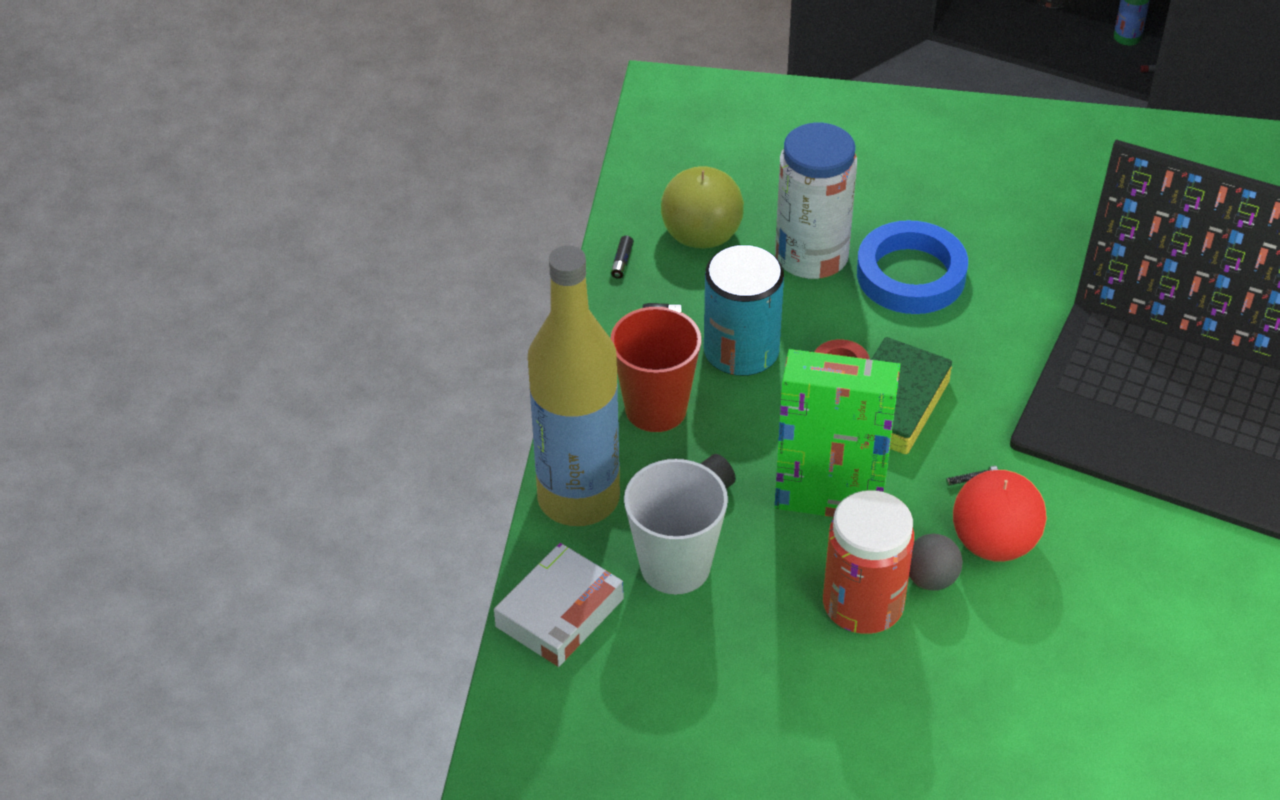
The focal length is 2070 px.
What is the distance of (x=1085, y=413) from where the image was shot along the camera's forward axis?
6.381ft

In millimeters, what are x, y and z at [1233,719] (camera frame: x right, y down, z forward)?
(497, 268, 1731)

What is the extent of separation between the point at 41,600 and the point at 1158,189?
1.588m

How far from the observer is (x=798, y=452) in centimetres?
182.2

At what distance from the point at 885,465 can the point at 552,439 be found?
29.3cm

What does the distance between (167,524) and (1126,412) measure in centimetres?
142.8

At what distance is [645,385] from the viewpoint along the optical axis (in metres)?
1.889

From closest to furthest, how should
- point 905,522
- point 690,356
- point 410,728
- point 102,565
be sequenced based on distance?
point 905,522
point 690,356
point 410,728
point 102,565

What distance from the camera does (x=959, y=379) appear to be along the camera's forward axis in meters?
1.992

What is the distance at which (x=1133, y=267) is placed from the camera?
1.992m

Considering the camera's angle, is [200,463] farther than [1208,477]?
Yes

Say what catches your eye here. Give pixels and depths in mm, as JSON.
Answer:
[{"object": "battery", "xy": [622, 257], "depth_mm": 2088}, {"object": "box", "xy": [559, 604], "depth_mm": 1782}]

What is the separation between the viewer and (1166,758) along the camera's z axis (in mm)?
1706

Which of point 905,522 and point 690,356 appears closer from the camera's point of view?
point 905,522

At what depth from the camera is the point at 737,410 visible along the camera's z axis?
1.967m

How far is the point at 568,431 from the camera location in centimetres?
177.8

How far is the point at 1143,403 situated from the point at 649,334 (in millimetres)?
471

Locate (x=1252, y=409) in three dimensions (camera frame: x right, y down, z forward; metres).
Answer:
(0.577, 0.009, 1.945)
